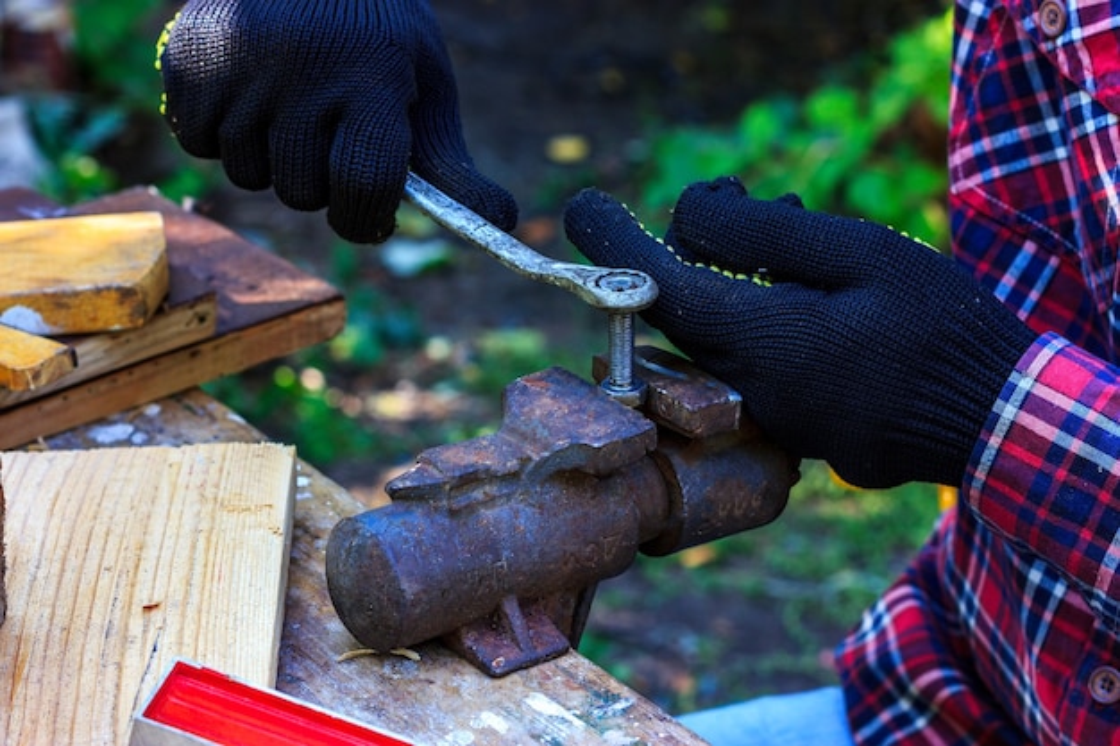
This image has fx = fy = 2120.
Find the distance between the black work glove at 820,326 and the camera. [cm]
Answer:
85.9 cm
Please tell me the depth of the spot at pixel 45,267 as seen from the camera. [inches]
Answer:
39.1 in
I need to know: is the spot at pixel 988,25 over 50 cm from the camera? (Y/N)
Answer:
Y
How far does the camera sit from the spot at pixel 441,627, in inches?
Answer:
32.6 in
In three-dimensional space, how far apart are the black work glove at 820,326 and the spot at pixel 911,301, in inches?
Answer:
1.5 in
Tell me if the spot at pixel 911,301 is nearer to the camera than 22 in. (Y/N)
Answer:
N
